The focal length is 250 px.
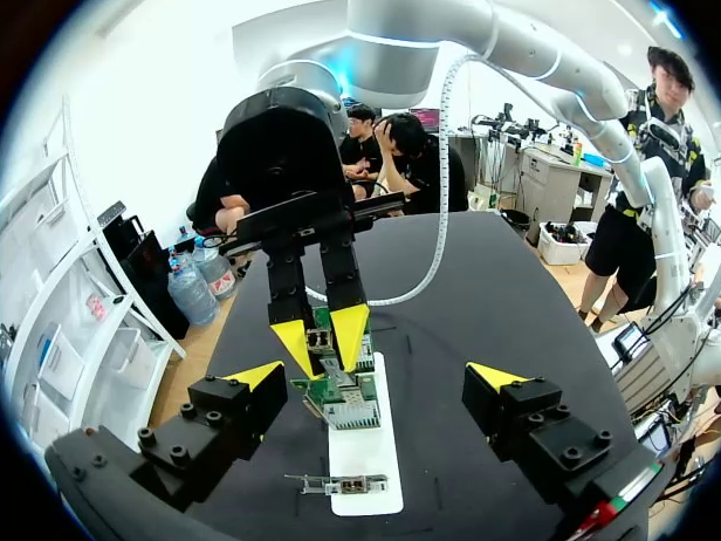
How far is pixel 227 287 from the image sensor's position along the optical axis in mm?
1629

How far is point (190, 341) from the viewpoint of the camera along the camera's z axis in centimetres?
135.2

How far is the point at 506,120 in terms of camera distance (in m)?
1.644

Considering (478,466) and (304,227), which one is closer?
(304,227)

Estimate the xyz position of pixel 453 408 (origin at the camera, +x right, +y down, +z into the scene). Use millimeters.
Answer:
(118, 177, 265)

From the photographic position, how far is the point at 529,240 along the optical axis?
5.597 ft

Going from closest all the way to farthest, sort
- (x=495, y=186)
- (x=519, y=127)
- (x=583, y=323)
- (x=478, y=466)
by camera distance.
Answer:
(x=478, y=466)
(x=583, y=323)
(x=519, y=127)
(x=495, y=186)

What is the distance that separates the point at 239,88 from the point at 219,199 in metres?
1.753

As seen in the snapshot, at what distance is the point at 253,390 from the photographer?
0.074 meters

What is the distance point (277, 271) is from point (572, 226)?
2.117 metres

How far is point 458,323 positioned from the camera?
0.368m

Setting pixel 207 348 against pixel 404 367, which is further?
pixel 207 348

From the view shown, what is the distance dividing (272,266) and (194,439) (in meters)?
0.137

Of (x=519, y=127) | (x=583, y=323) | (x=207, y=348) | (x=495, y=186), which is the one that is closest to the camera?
(x=583, y=323)

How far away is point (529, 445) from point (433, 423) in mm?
251

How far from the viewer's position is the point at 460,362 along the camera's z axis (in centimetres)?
31.5

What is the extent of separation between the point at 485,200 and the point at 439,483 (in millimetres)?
2082

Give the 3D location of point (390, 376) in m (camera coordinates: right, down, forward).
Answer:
(0.040, 0.147, 0.317)

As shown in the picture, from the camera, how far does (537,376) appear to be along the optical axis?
26.5cm

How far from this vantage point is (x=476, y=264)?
0.474 meters

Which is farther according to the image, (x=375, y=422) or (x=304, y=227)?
(x=375, y=422)

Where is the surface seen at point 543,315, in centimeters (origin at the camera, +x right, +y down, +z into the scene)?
(32.3, 7.9, 34.4)

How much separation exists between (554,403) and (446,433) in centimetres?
23.8
